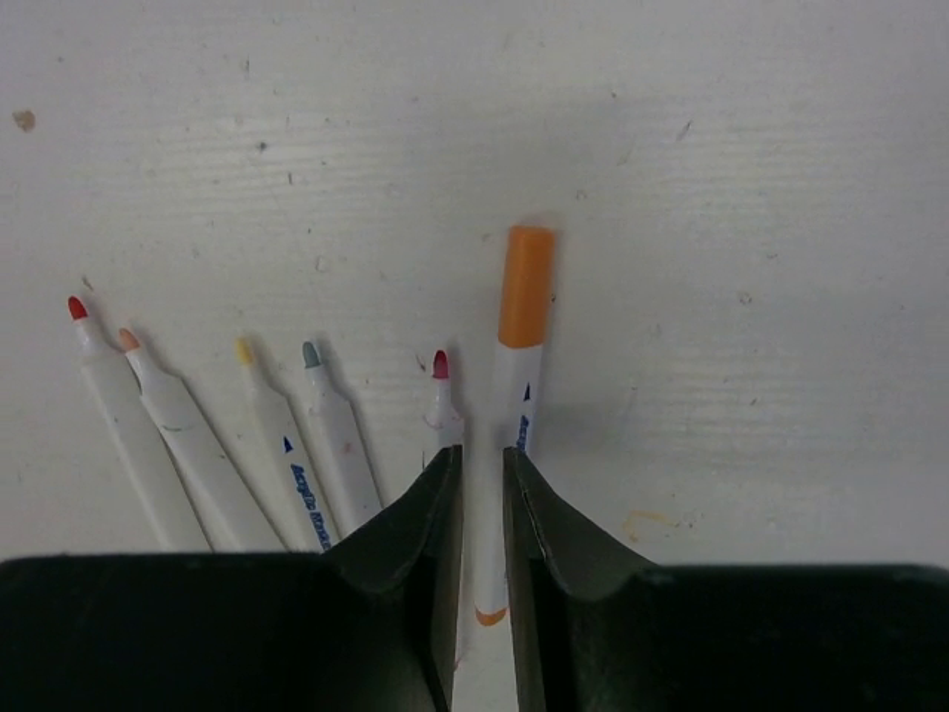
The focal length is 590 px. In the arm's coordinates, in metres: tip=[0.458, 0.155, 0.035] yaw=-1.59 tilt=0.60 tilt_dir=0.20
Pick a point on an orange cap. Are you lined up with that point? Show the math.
Orange cap: at (528, 270)
Going straight down, the gripper lands at: (491, 408)
Gap right in the picture ≈ 0.010 m
Gap up in the picture ≈ 0.040 m
Picture right, in the arm's axes = (cos(yaw), sin(yaw)) = (cos(-1.59), sin(-1.59)) = (-0.019, -1.000)
Picture up, in the arm's axes = (-sin(yaw), cos(yaw)) = (1.000, -0.019)
Move = gap right × picture right + gap up × picture up = 0.010 × (-0.019, -1.000) + 0.040 × (1.000, -0.019) = (0.040, -0.011) m
Target = tip + move = (0.458, 0.155) + (0.040, -0.011) = (0.498, 0.144) m
Length of the move = √(0.040² + (-0.011)²) = 0.041 m
Lined up (within 0.02 m)? 0.041 ≥ 0.02, so no
